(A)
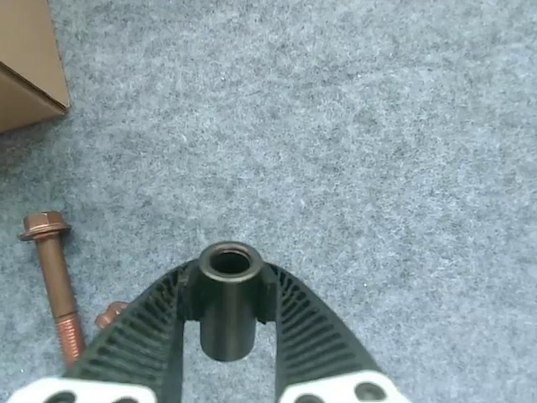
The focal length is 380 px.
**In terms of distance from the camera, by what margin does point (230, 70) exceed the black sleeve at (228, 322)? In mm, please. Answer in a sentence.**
The camera's distance to point (230, 70) is greater than its distance to the black sleeve at (228, 322) by 69 mm.

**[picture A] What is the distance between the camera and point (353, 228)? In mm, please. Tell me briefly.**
The camera's distance to point (353, 228) comes out to 168 mm.

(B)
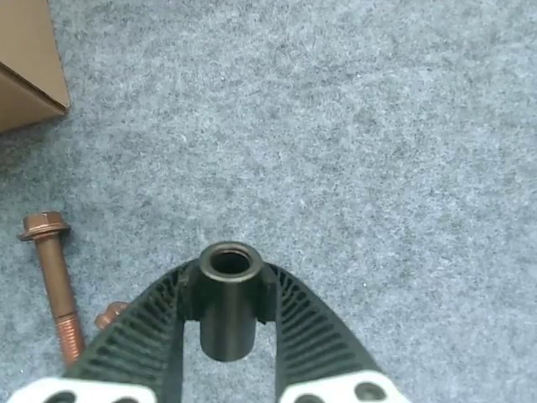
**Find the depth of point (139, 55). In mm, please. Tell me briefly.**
From the lens, point (139, 55) is about 187 mm away.

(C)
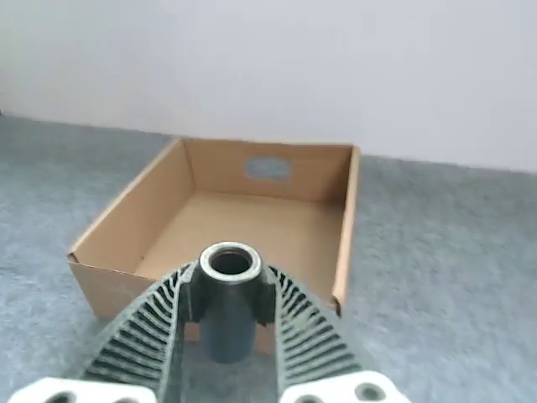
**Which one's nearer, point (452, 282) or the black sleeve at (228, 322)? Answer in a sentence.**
Between point (452, 282) and the black sleeve at (228, 322), the one more in the foreground is the black sleeve at (228, 322).

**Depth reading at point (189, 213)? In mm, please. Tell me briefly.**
Measured from the camera, point (189, 213) is 394 mm away.

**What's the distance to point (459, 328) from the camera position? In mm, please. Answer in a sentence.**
From the viewpoint of this photo, point (459, 328) is 266 mm away.

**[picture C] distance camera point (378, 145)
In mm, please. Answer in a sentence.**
From where the picture was taken, point (378, 145) is about 474 mm away.

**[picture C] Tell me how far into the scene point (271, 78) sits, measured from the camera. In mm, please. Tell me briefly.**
The camera sees point (271, 78) at a depth of 470 mm.

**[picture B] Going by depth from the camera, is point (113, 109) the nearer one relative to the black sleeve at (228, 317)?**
No

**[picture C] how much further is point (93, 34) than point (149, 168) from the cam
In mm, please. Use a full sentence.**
The distance from the camera to point (93, 34) minus the distance to point (149, 168) comes out to 173 mm.

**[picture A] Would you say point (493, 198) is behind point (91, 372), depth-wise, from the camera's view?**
Yes

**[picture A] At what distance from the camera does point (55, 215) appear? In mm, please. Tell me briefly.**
Point (55, 215) lies at roughly 170 mm from the camera.

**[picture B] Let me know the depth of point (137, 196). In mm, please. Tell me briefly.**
The camera sees point (137, 196) at a depth of 175 mm.

